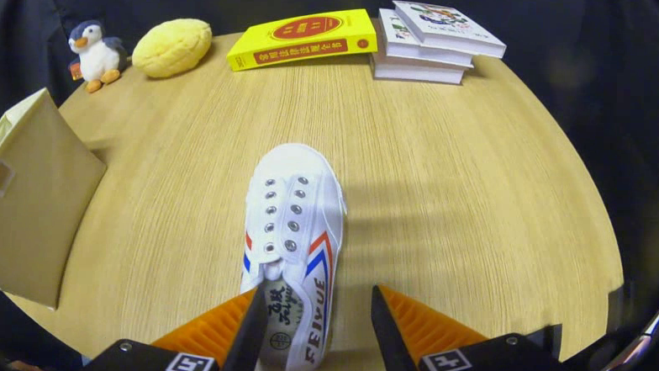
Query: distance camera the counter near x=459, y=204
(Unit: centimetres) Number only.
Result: 26.9
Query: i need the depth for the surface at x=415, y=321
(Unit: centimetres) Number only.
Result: 10.8
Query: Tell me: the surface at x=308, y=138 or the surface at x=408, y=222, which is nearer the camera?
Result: surface at x=408, y=222
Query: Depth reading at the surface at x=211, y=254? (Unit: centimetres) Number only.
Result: 25.0
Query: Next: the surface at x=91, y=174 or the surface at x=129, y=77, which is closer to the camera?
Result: surface at x=91, y=174
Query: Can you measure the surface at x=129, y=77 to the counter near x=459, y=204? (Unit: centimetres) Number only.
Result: 72.6
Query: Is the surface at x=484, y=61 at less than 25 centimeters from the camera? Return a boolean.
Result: False
